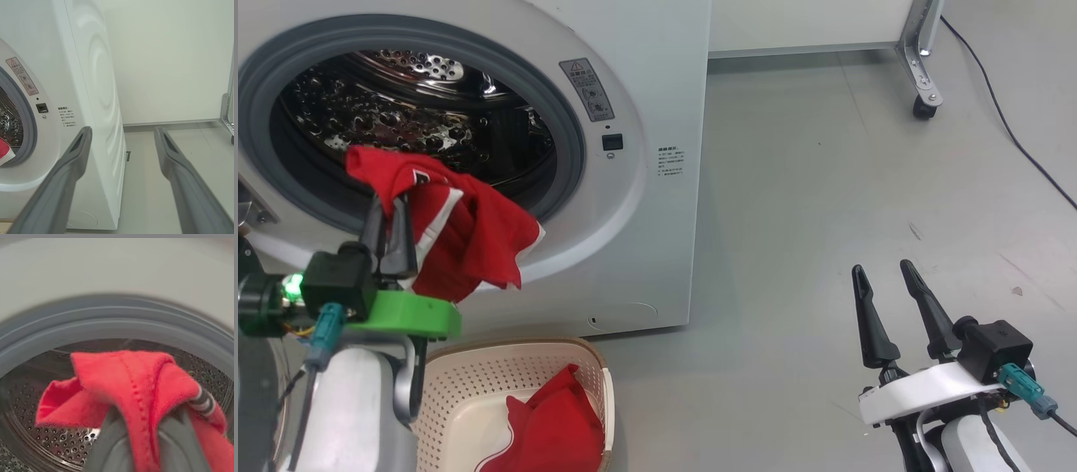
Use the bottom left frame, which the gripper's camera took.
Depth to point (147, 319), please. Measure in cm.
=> 23.8 centimetres
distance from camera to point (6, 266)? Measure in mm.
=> 220 millimetres
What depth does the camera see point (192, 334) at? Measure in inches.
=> 9.5 inches
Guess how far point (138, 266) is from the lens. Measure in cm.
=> 22.1 centimetres
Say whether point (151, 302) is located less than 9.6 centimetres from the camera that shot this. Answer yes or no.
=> no
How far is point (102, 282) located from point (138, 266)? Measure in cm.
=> 2.8 centimetres
